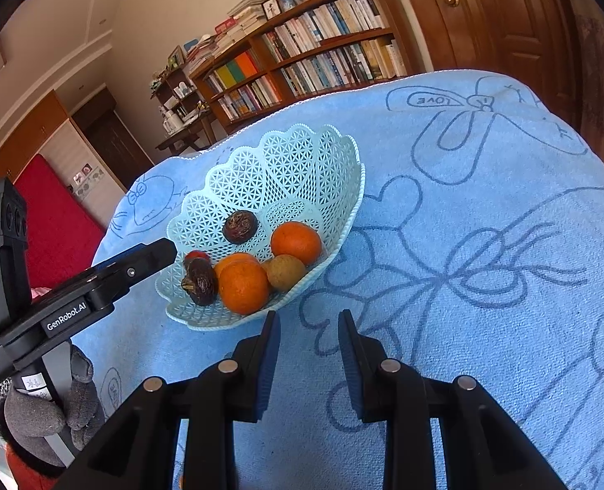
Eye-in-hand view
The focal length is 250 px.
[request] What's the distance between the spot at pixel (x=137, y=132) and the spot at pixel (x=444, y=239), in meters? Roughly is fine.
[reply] That's roughly 5.23 m.
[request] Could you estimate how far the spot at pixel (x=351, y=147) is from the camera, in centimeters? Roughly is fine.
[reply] Maybe 19 cm.
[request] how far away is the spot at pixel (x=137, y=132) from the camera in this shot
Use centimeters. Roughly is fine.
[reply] 370 cm from the camera.
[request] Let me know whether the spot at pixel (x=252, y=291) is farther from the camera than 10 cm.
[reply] Yes.
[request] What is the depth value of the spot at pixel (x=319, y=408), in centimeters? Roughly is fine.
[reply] Close to 13 cm.
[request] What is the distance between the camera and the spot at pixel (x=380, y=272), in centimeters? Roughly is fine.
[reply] Somewhere near 17 cm.
